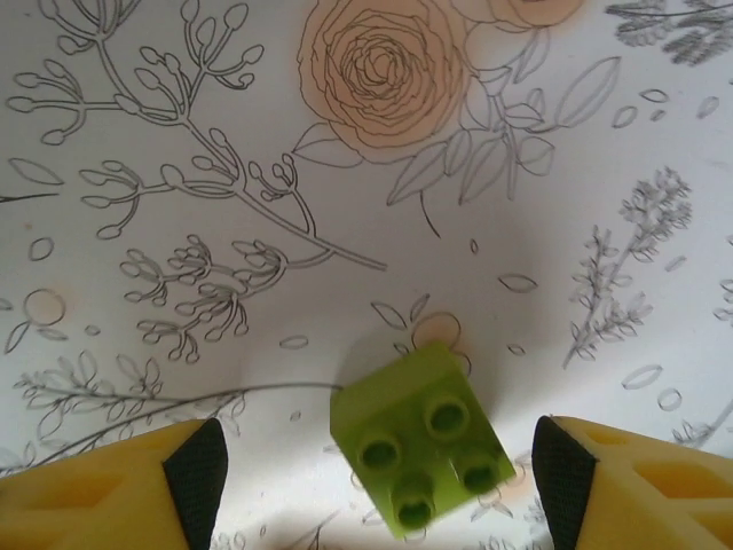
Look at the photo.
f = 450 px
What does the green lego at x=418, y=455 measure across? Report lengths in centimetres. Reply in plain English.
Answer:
The true width of the green lego at x=418, y=455 is 3.1 centimetres.
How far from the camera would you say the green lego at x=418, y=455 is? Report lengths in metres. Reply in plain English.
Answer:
The green lego at x=418, y=455 lies at roughly 0.096 metres from the camera.
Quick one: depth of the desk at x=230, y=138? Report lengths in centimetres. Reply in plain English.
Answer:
Seen from the camera, the desk at x=230, y=138 lies at a depth of 10.1 centimetres.
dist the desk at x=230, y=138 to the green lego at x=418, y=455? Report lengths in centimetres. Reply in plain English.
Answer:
The actual distance between the desk at x=230, y=138 and the green lego at x=418, y=455 is close to 8.2 centimetres.
